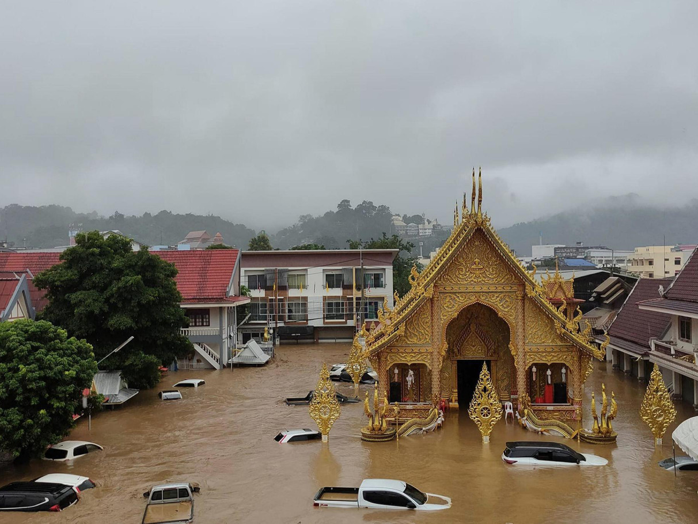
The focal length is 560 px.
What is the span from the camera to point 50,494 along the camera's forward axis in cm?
1365

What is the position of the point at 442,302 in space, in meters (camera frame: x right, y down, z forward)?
(3.22, 1.41, 19.24)

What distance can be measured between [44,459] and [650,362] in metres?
26.2

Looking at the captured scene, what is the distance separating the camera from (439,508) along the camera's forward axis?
43.0 feet

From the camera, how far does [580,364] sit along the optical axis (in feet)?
62.2

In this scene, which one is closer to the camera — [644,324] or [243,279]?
[644,324]

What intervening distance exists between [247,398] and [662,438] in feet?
55.6

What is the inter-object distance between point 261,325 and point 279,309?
2026 mm

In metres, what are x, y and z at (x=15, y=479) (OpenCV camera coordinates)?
(-9.34, 6.09, 15.81)

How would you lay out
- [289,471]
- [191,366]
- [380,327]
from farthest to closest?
[191,366] > [380,327] > [289,471]

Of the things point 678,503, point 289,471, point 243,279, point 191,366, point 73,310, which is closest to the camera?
point 678,503

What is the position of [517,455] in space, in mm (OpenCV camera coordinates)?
(4781, 5494, 15869)

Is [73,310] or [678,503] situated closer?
[678,503]

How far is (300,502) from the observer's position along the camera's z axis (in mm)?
13698

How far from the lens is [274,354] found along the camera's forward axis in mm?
39393

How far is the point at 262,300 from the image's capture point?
48101mm

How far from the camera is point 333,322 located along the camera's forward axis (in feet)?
152

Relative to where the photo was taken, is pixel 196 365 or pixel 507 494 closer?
pixel 507 494

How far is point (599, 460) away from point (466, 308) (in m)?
7.04

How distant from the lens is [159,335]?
24875 mm

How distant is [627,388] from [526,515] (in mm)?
16835

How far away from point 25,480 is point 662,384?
1837cm

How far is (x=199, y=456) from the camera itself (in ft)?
58.1
